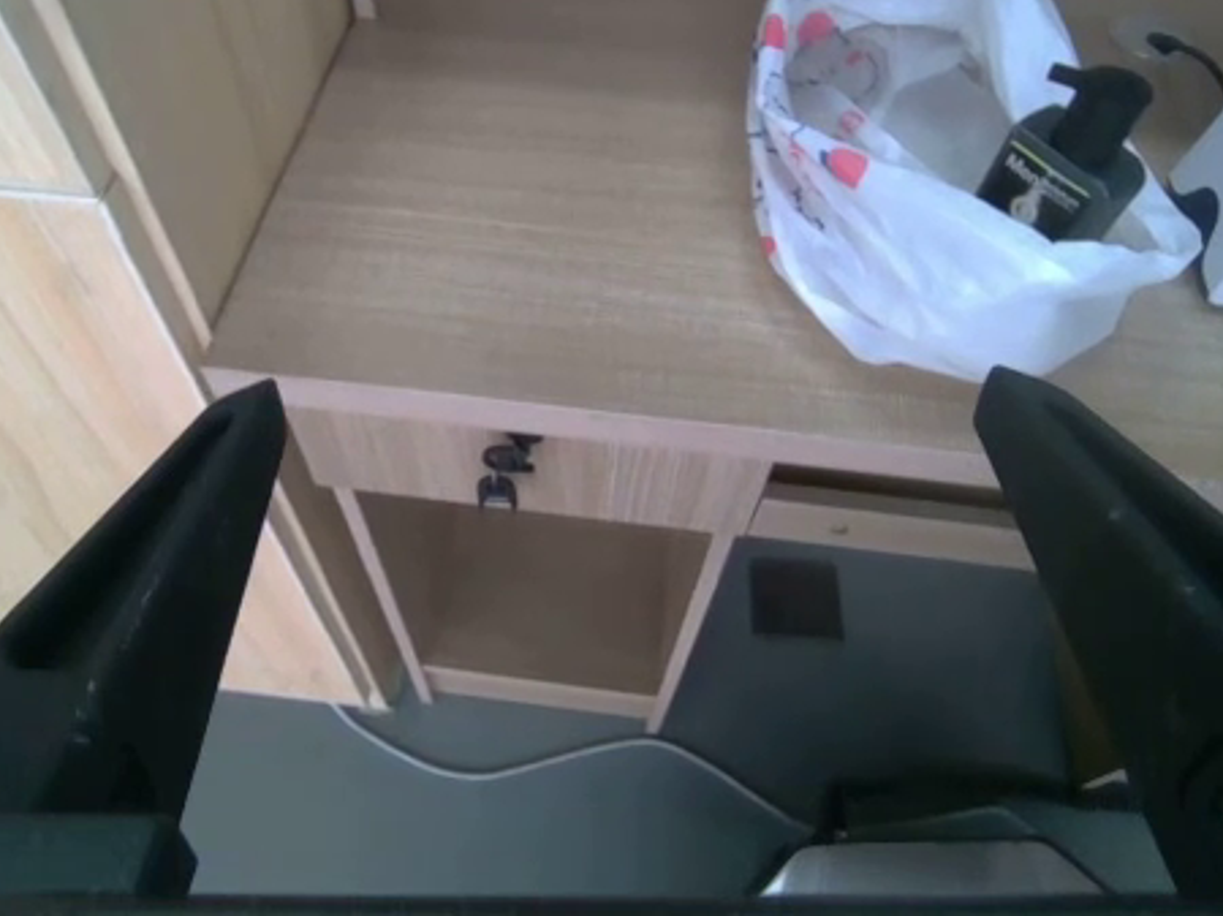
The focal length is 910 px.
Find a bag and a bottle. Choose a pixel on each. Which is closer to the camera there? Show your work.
Bag: at (914, 36), depth ≈ 60.8 cm
Bottle: at (1066, 178), depth ≈ 43.6 cm
Comparison: 43.6 < 60.8
Closer: bottle
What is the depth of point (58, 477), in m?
0.610
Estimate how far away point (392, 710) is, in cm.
108.8
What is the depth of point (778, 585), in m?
1.172
